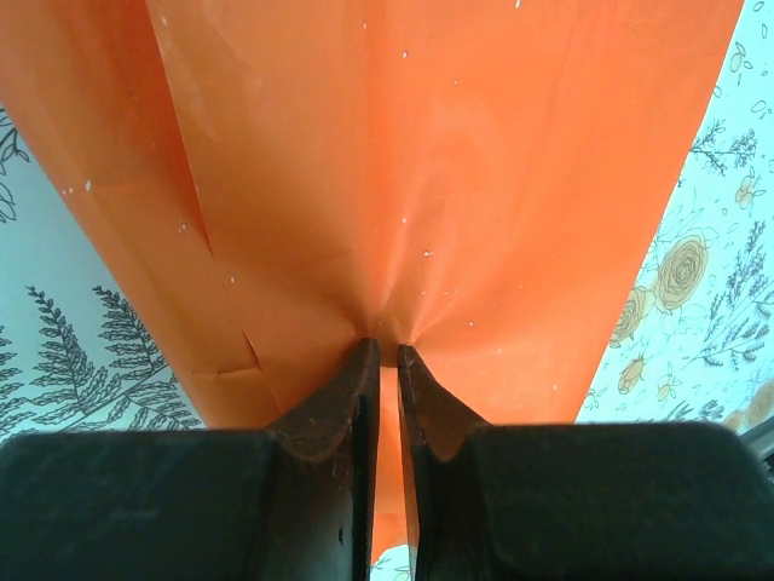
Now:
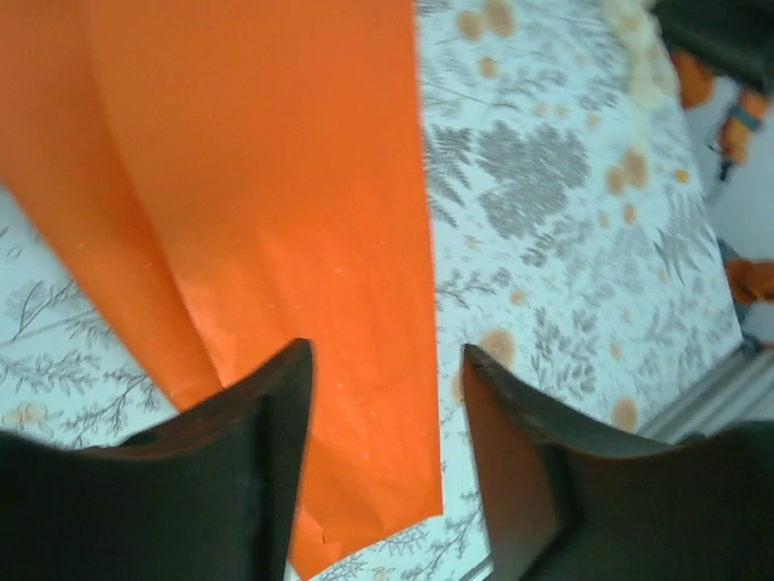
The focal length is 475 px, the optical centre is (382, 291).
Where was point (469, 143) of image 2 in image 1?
out of view
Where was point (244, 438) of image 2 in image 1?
on the gripper
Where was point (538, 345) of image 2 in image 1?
[731, 280]
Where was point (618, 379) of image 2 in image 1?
out of view
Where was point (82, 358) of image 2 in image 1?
out of view
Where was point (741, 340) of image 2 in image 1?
out of view
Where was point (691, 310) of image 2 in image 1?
out of view
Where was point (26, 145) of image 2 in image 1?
out of view
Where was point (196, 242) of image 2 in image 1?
out of view
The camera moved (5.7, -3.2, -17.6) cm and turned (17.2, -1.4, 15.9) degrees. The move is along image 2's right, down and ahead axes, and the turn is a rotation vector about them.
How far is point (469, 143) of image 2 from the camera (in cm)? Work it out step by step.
In image 1: out of view, so can't triangulate
Depth ≈ 40.2 cm
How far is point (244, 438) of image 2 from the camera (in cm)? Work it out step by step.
In image 1: it moves with the camera, so can't triangulate
Depth ≈ 8.3 cm
